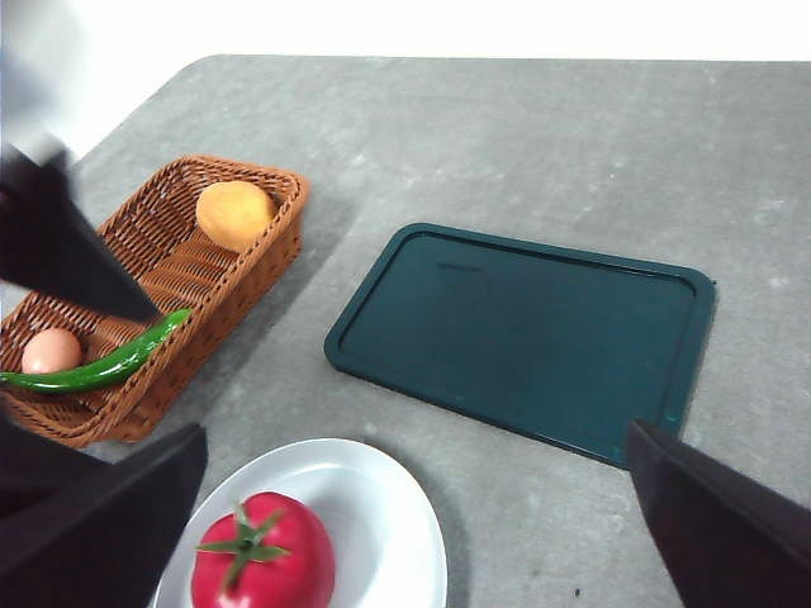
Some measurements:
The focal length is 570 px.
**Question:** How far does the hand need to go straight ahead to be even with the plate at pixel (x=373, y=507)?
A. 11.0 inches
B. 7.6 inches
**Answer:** B. 7.6 inches

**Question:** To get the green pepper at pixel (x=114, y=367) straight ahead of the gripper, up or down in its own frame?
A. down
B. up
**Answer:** A. down

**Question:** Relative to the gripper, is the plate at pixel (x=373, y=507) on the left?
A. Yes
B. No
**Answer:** A. Yes

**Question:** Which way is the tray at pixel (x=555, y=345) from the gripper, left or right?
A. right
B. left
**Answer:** A. right

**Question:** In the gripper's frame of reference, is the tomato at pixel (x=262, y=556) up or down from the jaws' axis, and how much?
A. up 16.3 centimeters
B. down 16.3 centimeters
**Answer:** B. down 16.3 centimeters

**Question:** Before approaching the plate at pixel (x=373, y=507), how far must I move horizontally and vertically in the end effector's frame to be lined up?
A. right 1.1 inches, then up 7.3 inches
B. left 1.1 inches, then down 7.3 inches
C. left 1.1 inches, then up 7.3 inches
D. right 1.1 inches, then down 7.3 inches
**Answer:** B. left 1.1 inches, then down 7.3 inches

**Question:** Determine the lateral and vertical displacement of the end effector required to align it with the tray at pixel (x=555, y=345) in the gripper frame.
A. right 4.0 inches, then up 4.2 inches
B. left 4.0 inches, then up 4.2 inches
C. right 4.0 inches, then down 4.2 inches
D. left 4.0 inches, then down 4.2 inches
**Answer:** C. right 4.0 inches, then down 4.2 inches

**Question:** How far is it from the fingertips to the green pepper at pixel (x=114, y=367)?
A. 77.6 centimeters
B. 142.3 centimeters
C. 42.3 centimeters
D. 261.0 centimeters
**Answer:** C. 42.3 centimeters

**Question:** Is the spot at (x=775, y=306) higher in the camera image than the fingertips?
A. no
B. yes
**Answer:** B. yes

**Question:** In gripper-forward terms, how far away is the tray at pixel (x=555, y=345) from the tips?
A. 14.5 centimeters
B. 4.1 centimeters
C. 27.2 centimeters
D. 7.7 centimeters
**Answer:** C. 27.2 centimeters

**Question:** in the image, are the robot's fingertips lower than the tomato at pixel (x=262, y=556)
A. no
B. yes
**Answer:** A. no

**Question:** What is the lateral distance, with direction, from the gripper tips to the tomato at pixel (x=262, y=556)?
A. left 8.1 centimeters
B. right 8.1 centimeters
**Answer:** A. left 8.1 centimeters

